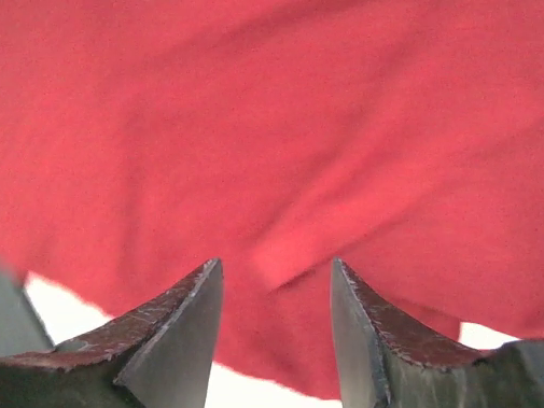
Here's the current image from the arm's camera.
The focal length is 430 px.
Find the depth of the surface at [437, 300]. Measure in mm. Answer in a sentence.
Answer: In camera coordinates, the surface at [437, 300] has a depth of 227 millimetres.
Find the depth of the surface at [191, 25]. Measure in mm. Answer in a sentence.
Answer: In camera coordinates, the surface at [191, 25] has a depth of 226 millimetres.
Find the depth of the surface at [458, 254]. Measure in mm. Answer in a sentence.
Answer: In camera coordinates, the surface at [458, 254] has a depth of 220 millimetres.
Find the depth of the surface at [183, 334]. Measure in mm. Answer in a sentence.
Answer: In camera coordinates, the surface at [183, 334] has a depth of 97 millimetres.
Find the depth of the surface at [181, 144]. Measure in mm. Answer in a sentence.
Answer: In camera coordinates, the surface at [181, 144] has a depth of 238 millimetres.
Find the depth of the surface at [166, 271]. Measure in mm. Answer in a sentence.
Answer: In camera coordinates, the surface at [166, 271] has a depth of 254 millimetres.
